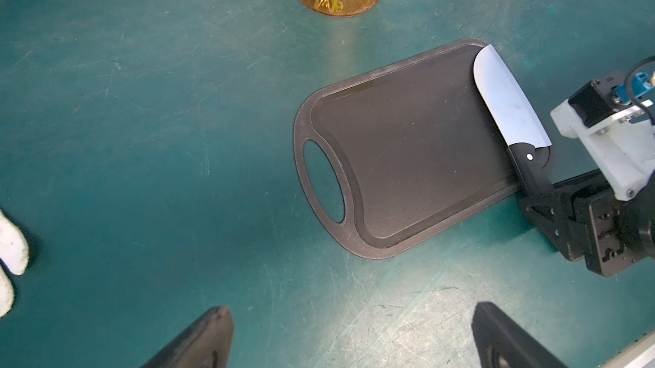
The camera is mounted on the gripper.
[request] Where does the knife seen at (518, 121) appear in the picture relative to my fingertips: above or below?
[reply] above
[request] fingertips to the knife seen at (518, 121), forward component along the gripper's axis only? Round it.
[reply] 0.24 m
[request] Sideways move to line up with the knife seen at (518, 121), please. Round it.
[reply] 0.21 m right
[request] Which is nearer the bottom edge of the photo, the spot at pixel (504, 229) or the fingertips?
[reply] the fingertips
